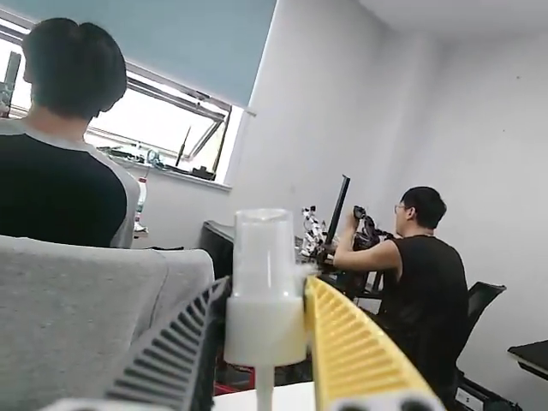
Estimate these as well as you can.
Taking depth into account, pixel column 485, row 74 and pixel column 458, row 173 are 0.73 metres apart.
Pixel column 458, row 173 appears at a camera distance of 2.83 metres.
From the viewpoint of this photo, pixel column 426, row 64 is 3.06 metres away.
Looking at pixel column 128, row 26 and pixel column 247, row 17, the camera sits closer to pixel column 128, row 26.
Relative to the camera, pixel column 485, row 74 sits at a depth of 2.78 metres.
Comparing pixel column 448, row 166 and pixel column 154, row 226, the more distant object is pixel column 448, row 166.
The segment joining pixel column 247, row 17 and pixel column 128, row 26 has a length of 0.72 metres.
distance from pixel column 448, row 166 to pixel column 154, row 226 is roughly 2.14 metres
